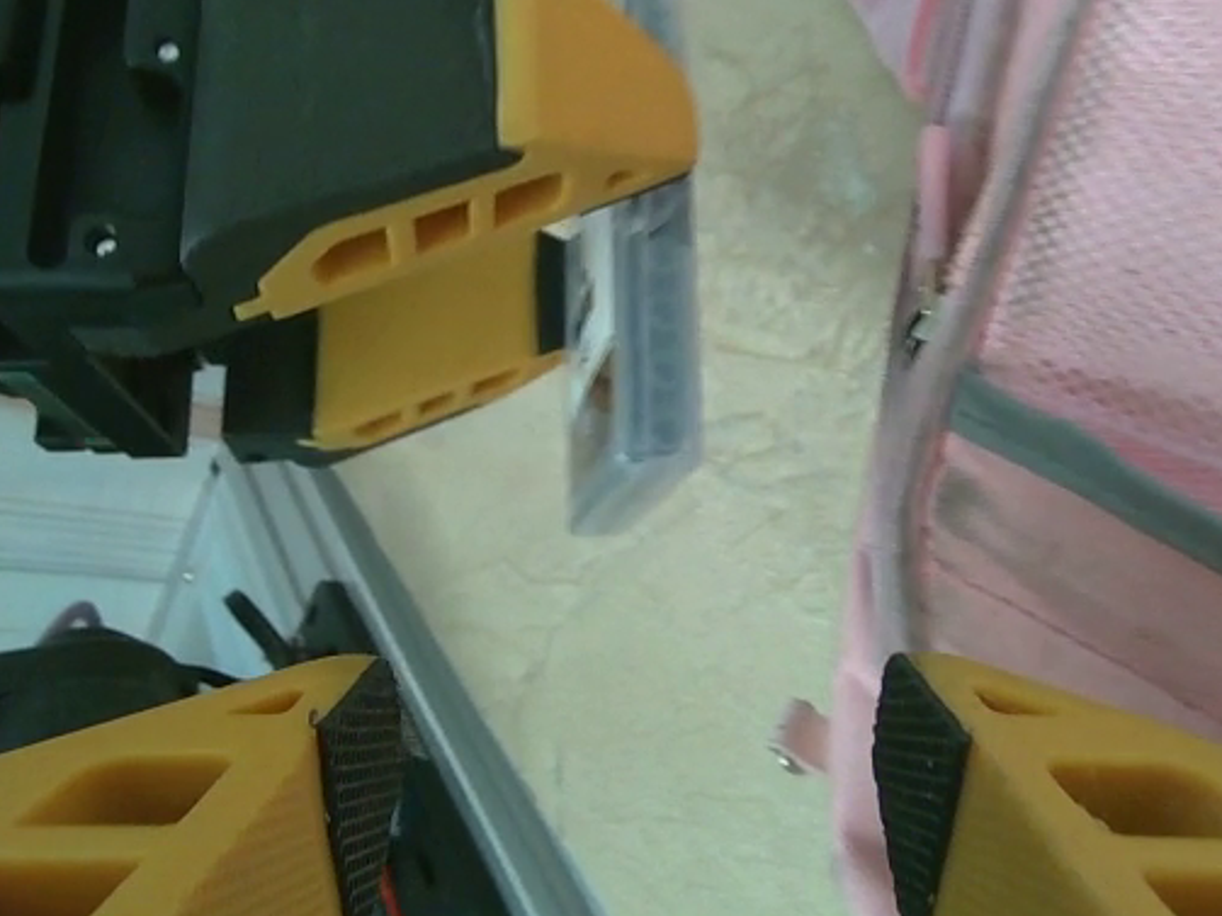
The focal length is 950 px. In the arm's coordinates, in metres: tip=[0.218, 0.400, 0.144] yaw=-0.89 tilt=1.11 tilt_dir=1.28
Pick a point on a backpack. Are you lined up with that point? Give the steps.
Backpack: pixel (1174, 263)
Spot straight below the gripper: (1170, 721)
Offset right in the image ≈ 0.040 m
Offset up in the image ≈ 0.051 m
Image right, in the arm's axes = (cos(yaw), sin(yaw)) = (cos(-0.89), sin(-0.89)) = (0.629, -0.777)
Image up, in the arm's axes = (-sin(yaw), cos(yaw)) = (0.777, 0.629)
Move = offset right × image right + offset up × image up = 0.040 × (0.629, -0.777) + 0.051 × (0.777, 0.629) = (0.065, 0.001) m
Goal = tip + move = (0.218, 0.400) + (0.065, 0.001) = (0.283, 0.401) m
Length of the move = √(0.065² + 0.001²) = 0.065 m
Lined up (within 0.02 m)? 0.065 ≥ 0.02, so no
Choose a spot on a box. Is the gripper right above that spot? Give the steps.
Box: pixel (645, 348)
Spot straight below the gripper: (1170, 721)
Offset right in the image ≈ -0.010 m
Offset up in the image ≈ 0.044 m
Image right, in the arm's axes = (cos(yaw), sin(yaw)) = (cos(-0.89), sin(-0.89)) = (0.629, -0.777)
Image up, in the arm's axes = (-sin(yaw), cos(yaw)) = (0.777, 0.629)
Move = offset right × image right + offset up × image up = -0.010 × (0.629, -0.777) + 0.044 × (0.777, 0.629) = (0.028, 0.035) m
Goal = tip + move = (0.218, 0.400) + (0.028, 0.035) = (0.246, 0.435) m
Length of the move = √(0.028² + 0.035²) = 0.045 m
Lined up (within 0.02 m)? 0.045 ≥ 0.02, so no
